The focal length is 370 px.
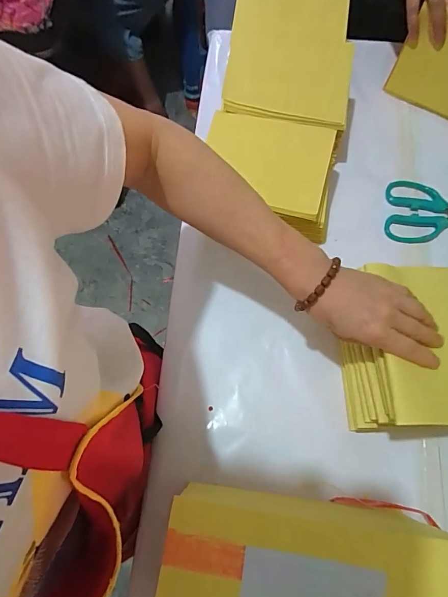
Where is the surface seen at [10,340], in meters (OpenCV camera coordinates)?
(-0.099, 0.021, 0.174)

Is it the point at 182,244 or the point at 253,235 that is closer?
the point at 253,235

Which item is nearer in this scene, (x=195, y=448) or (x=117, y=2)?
(x=195, y=448)

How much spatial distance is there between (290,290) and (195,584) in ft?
1.001

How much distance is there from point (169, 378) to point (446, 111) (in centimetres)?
56.4

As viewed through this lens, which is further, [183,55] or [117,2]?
[183,55]

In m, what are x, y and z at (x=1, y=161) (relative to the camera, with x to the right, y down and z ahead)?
(-0.109, -0.066, 0.188)

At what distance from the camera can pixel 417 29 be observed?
0.536 m

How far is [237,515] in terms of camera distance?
29.9 cm

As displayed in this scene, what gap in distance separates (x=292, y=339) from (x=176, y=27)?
1.494 meters

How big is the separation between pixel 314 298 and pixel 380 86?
1.516 feet

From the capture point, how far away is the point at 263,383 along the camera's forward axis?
0.444 m

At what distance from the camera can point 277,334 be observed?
46.0 centimetres

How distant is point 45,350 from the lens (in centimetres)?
18.9

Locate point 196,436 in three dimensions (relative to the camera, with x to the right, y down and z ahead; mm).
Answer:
(-32, 163, 427)

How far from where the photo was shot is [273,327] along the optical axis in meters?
0.463

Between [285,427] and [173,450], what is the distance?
13.3 centimetres

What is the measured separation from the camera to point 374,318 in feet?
1.069

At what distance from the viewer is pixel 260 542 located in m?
0.289

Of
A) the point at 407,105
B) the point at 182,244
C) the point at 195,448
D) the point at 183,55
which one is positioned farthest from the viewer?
the point at 183,55

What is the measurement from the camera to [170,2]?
1377 millimetres

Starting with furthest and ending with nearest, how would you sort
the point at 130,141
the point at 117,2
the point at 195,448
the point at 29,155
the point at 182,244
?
the point at 117,2 > the point at 182,244 > the point at 195,448 > the point at 130,141 > the point at 29,155

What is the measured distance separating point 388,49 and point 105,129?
592 millimetres
